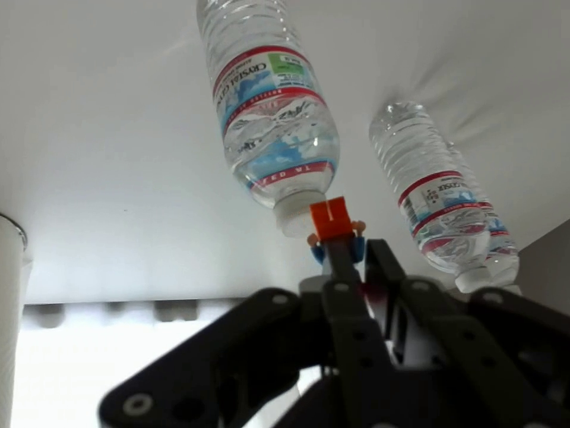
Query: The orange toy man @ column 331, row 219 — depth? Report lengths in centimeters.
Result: 17.2
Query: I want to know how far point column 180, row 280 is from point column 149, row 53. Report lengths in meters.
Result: 0.404
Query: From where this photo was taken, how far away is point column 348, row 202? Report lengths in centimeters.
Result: 57.9
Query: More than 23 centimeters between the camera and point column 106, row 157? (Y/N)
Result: Y.
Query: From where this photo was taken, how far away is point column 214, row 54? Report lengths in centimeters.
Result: 26.7
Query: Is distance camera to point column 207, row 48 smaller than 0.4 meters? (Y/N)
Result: Y.
